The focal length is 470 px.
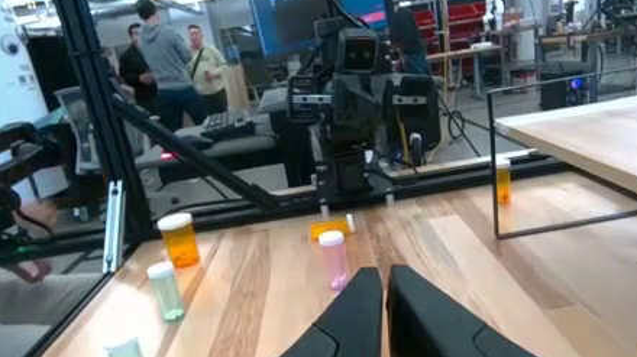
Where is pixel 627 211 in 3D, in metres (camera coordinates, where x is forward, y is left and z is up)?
(0.537, -0.369, -0.040)

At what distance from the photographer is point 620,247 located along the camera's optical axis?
46.9cm

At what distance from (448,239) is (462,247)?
0.028 metres

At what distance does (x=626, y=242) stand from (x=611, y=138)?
0.666 feet

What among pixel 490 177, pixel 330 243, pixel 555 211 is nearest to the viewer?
pixel 330 243

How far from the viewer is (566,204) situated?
1.956 ft

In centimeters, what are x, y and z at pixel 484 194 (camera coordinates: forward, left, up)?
(67.1, -24.2, -2.4)

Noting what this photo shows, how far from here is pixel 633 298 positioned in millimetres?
382

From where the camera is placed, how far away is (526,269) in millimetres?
454

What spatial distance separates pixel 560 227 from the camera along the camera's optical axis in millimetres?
526

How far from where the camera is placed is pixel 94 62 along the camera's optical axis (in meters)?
0.697

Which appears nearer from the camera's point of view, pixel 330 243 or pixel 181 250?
pixel 330 243

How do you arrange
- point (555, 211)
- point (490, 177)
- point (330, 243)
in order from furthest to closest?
point (490, 177) > point (555, 211) > point (330, 243)

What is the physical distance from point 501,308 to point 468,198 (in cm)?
28.4

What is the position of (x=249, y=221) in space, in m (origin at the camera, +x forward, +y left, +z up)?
(0.738, 0.107, -0.069)

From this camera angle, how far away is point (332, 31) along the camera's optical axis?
24.36 inches

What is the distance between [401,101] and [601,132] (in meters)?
0.284

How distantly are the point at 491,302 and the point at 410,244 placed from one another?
5.87 inches

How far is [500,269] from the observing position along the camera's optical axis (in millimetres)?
461

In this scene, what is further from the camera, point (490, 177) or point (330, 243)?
point (490, 177)

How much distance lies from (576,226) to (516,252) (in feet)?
0.330

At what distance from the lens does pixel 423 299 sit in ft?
0.271

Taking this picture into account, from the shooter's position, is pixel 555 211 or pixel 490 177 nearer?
pixel 555 211
